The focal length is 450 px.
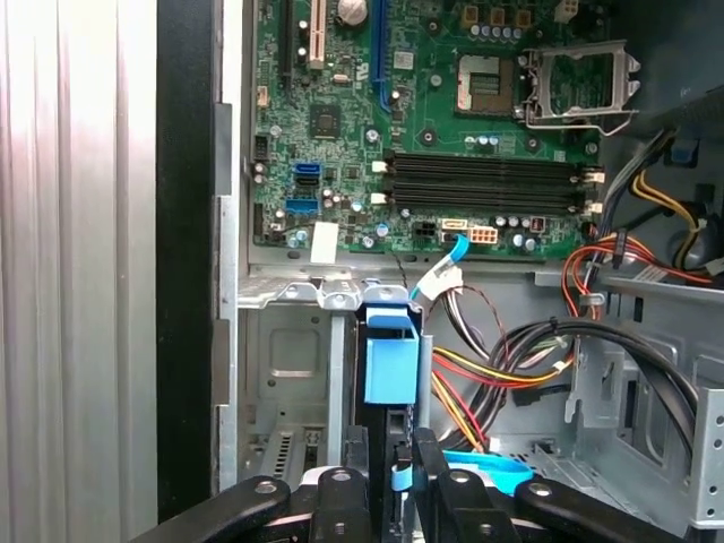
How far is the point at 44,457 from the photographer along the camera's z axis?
33.3cm

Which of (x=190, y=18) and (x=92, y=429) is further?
(x=92, y=429)

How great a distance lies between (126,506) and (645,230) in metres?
0.453

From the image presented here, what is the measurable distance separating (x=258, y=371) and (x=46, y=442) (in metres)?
0.168

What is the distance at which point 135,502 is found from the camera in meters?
0.341

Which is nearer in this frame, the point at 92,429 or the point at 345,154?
the point at 345,154

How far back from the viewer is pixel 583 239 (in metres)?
0.328

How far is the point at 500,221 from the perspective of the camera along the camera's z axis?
312mm

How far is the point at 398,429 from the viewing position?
188 mm

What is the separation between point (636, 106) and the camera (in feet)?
0.974

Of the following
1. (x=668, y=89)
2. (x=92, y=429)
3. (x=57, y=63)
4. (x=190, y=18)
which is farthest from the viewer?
(x=92, y=429)

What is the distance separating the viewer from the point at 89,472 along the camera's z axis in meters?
0.336

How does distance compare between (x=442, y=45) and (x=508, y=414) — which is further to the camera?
(x=508, y=414)

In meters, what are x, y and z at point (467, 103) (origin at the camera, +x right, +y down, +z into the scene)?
(0.075, -0.123, 0.315)

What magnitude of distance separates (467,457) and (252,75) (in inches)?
10.83

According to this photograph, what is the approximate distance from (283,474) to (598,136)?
314 millimetres

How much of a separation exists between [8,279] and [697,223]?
0.474m

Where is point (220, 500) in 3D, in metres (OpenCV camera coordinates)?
(-0.031, 0.049, 0.097)

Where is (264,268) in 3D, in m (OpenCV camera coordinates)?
(-0.071, -0.006, 0.324)

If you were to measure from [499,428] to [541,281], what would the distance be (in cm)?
12.1

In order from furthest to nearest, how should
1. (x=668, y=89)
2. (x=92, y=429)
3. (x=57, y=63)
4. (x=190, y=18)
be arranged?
(x=92, y=429)
(x=57, y=63)
(x=668, y=89)
(x=190, y=18)

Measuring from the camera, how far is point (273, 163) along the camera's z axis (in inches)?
12.16

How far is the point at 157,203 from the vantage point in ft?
0.500
